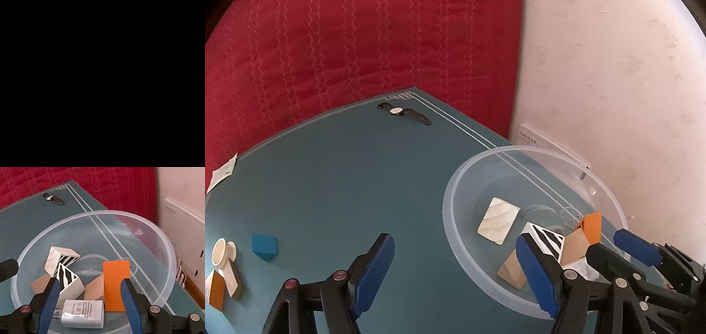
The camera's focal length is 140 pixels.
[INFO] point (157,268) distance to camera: 19 centimetres.
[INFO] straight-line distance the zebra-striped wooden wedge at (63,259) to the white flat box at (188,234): 75 centimetres.
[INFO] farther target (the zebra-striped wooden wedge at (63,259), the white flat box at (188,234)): The white flat box.
